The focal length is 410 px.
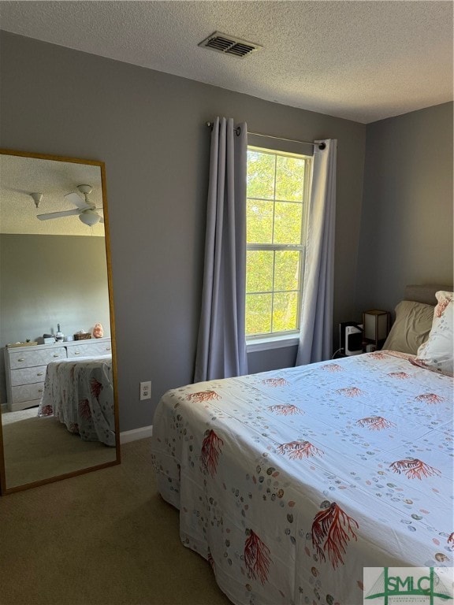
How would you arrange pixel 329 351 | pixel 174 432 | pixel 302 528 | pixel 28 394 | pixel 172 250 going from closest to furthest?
1. pixel 302 528
2. pixel 174 432
3. pixel 28 394
4. pixel 172 250
5. pixel 329 351

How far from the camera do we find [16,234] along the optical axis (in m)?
2.19

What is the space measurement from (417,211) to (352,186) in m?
0.62

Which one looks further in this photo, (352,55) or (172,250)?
(172,250)

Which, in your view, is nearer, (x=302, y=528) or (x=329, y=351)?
(x=302, y=528)

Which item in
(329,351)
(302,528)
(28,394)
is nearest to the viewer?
(302,528)

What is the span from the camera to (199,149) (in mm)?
2773

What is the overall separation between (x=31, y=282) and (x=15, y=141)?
0.75 metres

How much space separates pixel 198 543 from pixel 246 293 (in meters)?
1.86

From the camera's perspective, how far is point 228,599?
1554 mm

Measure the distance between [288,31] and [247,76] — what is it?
1.93 feet

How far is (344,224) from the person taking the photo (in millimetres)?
3613

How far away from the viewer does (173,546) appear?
1839mm

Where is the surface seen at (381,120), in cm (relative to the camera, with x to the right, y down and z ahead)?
(131, -153, 344)

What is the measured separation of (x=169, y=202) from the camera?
8.87ft

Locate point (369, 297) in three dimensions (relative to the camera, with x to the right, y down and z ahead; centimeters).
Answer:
(128, -5, 366)

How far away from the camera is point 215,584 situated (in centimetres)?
164

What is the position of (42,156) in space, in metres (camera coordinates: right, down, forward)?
(-0.99, -0.79, 2.20)

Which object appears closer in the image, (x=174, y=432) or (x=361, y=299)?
(x=174, y=432)

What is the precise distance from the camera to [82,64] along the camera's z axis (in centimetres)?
229

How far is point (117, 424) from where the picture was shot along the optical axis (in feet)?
8.36

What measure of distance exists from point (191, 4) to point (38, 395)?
2.13 metres

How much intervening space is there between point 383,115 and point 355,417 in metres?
2.63
